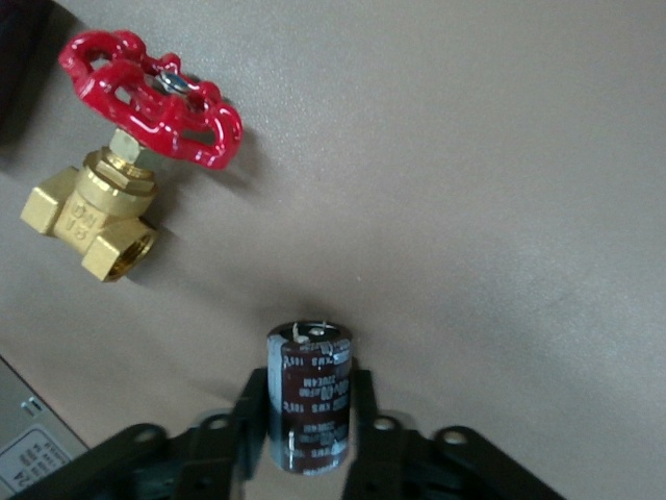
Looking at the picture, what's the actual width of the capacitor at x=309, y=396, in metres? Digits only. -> 0.028
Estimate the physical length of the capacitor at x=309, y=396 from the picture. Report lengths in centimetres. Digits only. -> 5.2
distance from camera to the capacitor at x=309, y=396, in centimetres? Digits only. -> 13.2
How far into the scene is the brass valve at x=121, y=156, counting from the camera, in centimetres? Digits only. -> 12.2
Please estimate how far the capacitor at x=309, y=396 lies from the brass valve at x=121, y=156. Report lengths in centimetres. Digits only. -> 9.6
